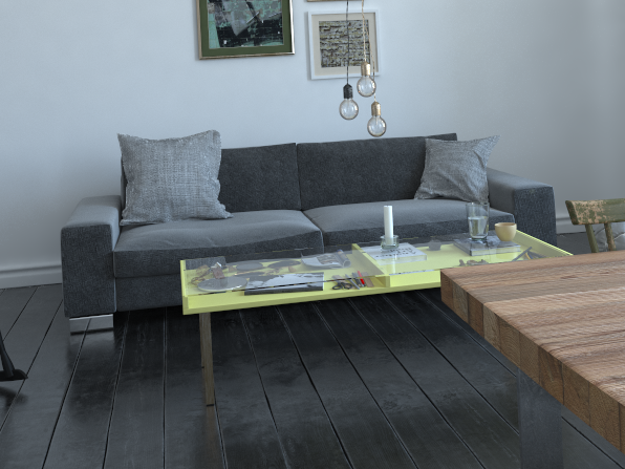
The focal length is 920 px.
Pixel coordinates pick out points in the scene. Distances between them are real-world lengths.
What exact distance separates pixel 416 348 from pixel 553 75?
8.70 ft

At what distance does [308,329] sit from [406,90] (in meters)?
2.00

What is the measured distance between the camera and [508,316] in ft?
4.99

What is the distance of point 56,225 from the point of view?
540cm

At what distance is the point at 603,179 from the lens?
5.87 metres

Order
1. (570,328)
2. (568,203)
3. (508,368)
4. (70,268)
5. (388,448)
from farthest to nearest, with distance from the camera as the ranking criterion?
(70,268)
(508,368)
(388,448)
(568,203)
(570,328)

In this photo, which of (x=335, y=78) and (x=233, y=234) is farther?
(x=335, y=78)

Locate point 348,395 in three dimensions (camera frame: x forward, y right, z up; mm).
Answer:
(3335, 130, -542)

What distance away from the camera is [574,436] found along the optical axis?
284 cm

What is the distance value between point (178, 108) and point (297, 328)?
1.80m

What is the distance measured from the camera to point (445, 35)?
556 cm

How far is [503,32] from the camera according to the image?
5.61 metres

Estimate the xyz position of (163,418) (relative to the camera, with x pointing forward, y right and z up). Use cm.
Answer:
(327, -49, -59)

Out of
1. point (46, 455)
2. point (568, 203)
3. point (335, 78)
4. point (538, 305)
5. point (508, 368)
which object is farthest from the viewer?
point (335, 78)

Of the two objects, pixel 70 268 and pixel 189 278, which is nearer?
pixel 70 268

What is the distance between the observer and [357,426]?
306 centimetres

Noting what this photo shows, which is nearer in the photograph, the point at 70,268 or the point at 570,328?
the point at 570,328

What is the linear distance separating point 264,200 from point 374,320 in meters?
1.17

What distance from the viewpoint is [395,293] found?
4680 mm

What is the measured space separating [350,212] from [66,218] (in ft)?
5.60

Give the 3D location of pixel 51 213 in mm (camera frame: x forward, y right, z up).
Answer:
(5387, -1458, 130)

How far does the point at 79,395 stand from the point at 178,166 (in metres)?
1.55

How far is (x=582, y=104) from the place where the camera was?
577 cm
